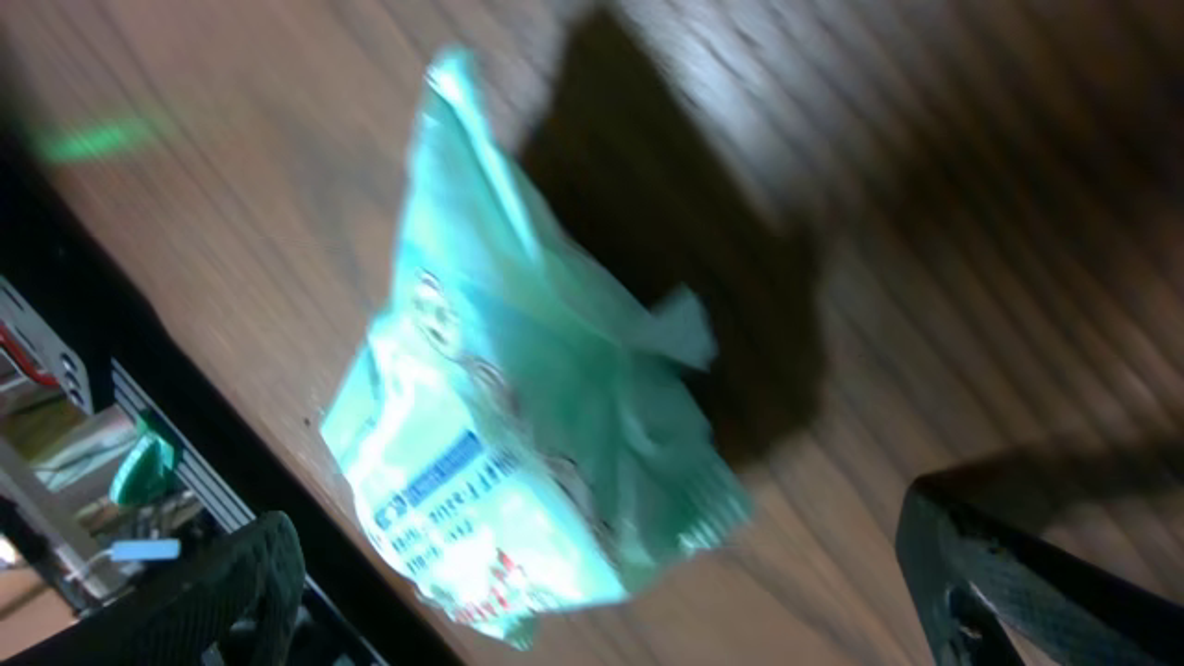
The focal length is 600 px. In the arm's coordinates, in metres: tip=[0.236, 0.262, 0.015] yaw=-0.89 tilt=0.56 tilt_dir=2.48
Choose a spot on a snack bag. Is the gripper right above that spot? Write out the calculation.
Snack bag: at (515, 428)
Spot straight below the gripper: (585, 550)
Offset right in the picture ≈ -0.010 m
Offset up in the picture ≈ 0.022 m
Picture right, in the arm's axes = (cos(yaw), sin(yaw)) = (cos(-0.89), sin(-0.89)) = (0.629, -0.777)
Picture up, in the arm's axes = (-sin(yaw), cos(yaw)) = (0.777, 0.629)
Move = offset right * picture right + offset up * picture up = -0.010 * (0.629, -0.777) + 0.022 * (0.777, 0.629) = (0.011, 0.022) m
Target = tip + move = (0.236, 0.262) + (0.011, 0.022) = (0.247, 0.284) m
Length of the move = sqrt(0.011^2 + 0.022^2) = 0.025 m
Lined up (within 0.02 m)? 0.025 >= 0.02, so no
